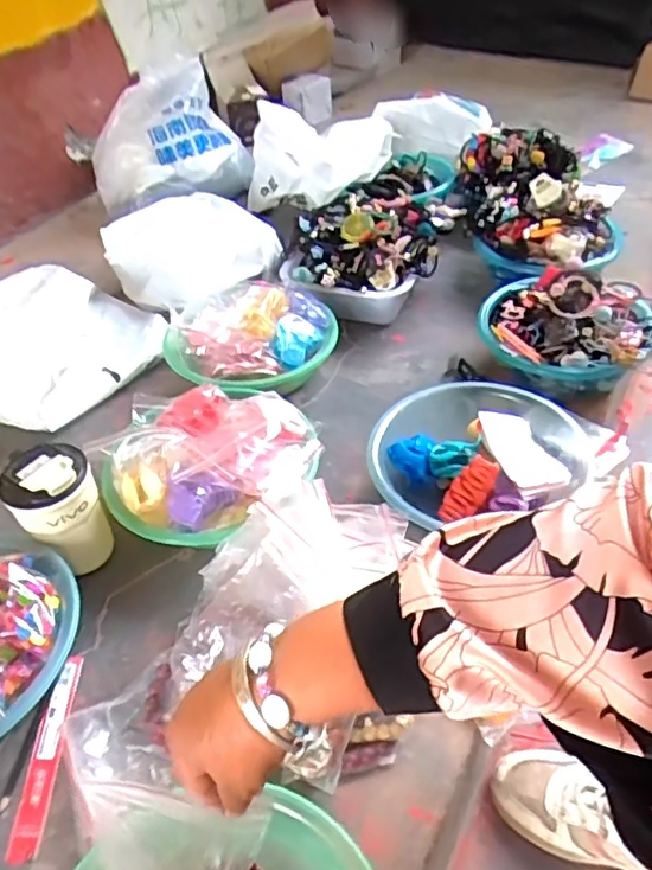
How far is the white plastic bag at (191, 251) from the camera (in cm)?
111.1
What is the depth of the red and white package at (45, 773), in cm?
59.2
